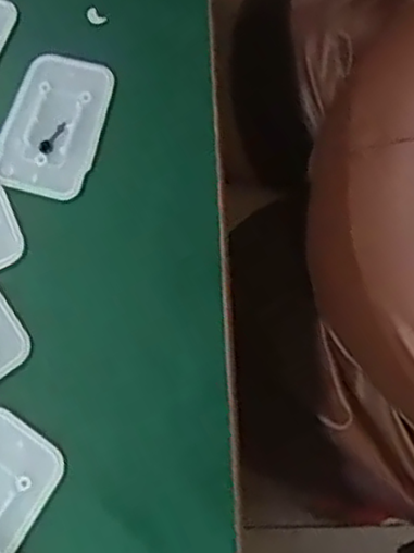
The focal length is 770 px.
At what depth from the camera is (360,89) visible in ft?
1.333

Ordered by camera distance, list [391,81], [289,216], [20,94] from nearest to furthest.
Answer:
[20,94], [391,81], [289,216]

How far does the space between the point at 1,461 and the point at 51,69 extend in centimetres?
18.0

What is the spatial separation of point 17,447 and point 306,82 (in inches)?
11.73

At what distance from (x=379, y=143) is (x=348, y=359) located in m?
0.132

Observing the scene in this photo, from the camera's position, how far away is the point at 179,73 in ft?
1.198

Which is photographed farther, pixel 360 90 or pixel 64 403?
pixel 360 90

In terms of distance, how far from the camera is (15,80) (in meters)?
0.360

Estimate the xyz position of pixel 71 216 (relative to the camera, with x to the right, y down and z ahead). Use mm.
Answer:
(-62, -27, 345)

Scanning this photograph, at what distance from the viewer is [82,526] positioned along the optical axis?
0.315m

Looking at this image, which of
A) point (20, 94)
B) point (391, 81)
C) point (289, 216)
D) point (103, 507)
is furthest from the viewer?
point (289, 216)

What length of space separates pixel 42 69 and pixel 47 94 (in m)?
0.014

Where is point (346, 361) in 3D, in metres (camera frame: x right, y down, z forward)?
(0.078, 0.047, 0.451)

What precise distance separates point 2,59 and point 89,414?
17.3 cm

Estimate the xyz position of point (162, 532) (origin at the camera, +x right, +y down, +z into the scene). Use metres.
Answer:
(-0.019, 0.102, 0.320)

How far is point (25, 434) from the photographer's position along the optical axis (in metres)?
0.319

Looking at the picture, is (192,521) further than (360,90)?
No

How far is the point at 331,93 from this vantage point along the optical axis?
18.93 inches

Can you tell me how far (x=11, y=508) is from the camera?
1.019 feet

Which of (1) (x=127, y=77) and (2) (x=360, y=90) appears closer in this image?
(1) (x=127, y=77)

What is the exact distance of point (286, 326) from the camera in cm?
48.5

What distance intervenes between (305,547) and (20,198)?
768 millimetres

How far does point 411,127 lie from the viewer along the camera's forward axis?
0.368 metres
